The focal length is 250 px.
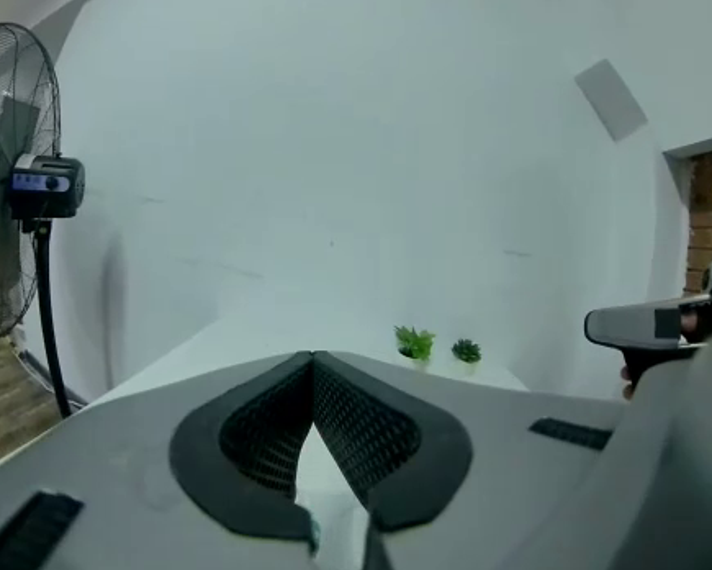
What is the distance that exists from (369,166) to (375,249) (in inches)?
7.63

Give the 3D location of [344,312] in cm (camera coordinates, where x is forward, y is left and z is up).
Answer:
(59.5, 2.6, -6.4)

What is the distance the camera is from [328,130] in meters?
0.503

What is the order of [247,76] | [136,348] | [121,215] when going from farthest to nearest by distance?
[136,348], [121,215], [247,76]

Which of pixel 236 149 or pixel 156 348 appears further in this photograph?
pixel 156 348

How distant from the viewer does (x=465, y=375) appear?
58.1cm

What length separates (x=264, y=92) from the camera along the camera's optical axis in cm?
47.1

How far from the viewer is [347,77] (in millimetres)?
473

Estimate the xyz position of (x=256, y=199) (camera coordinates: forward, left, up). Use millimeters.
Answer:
(532, 237, 203)

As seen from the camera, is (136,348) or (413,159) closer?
(413,159)

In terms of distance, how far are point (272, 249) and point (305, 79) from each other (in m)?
0.444

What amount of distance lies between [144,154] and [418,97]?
2.571 ft

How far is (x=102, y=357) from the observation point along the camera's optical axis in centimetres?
62.0

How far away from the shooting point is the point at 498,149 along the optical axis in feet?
1.721

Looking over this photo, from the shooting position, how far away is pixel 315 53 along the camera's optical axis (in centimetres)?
45.2

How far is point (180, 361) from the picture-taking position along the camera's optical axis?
1.268 feet

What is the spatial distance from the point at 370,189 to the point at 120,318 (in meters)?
0.864

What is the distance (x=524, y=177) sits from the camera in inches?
21.29

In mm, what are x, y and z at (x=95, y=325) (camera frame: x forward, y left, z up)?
(594, 893, -197)

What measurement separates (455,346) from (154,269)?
817 millimetres

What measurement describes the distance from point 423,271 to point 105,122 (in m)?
1.111

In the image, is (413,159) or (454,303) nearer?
(413,159)

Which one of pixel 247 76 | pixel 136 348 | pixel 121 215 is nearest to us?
pixel 247 76
